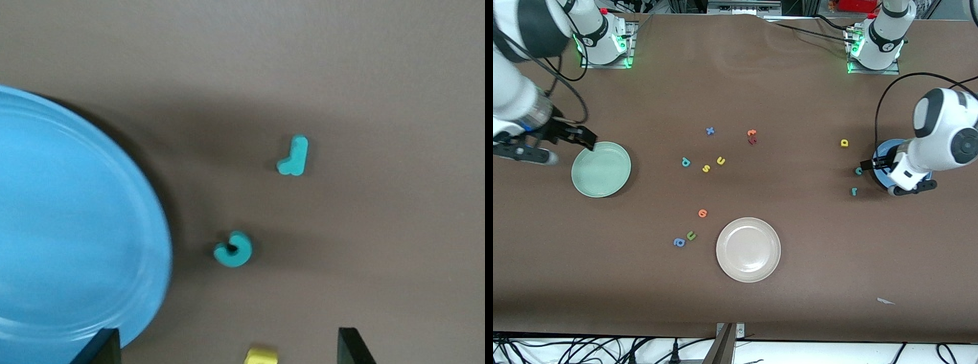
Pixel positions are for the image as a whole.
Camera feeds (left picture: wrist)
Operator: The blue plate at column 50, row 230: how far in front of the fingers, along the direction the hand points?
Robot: About 8 cm.
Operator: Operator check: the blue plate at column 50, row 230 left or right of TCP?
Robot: The blue plate at column 50, row 230? left.
